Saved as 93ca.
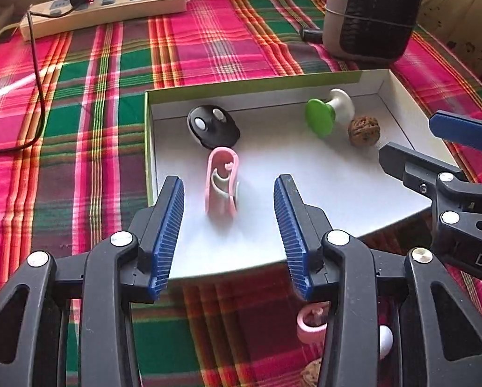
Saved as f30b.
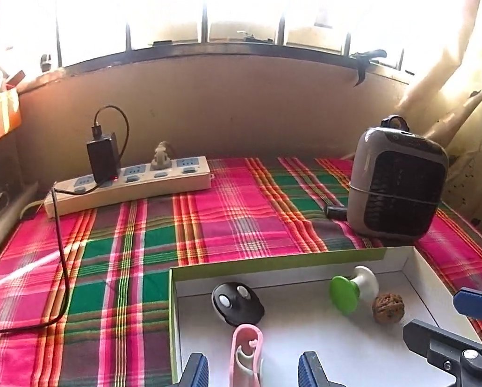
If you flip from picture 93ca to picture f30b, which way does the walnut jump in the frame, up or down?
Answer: down
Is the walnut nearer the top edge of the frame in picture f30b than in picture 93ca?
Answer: no
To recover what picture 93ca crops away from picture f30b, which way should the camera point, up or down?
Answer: up
